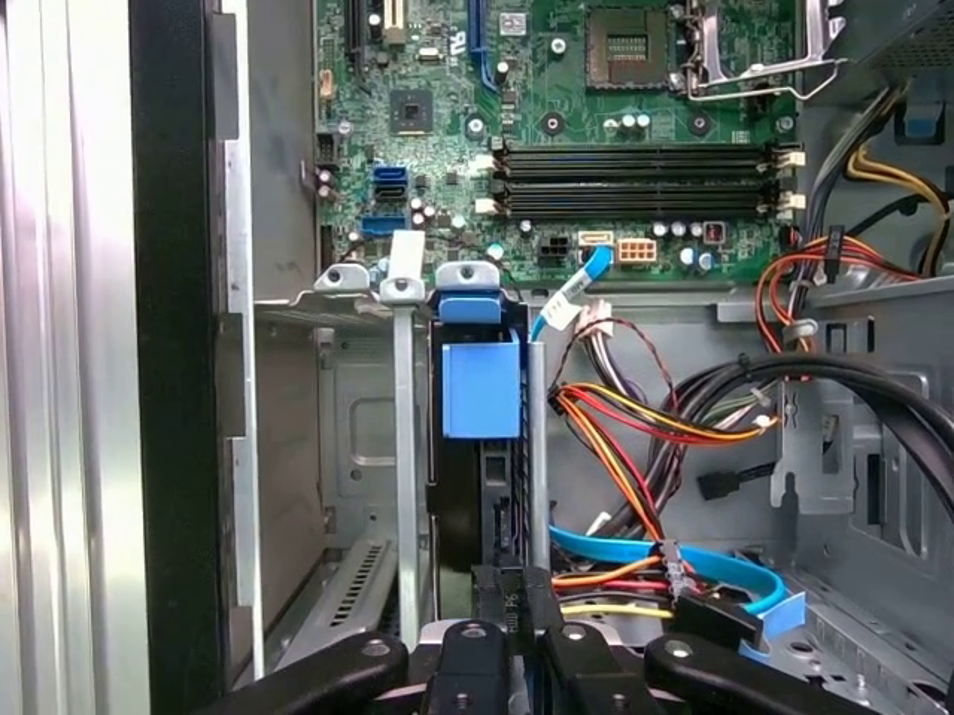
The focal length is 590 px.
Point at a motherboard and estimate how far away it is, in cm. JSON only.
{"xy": [531, 133], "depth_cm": 30.1}
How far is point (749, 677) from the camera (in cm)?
9.7
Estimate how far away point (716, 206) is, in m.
0.297
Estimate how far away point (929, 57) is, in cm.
26.2
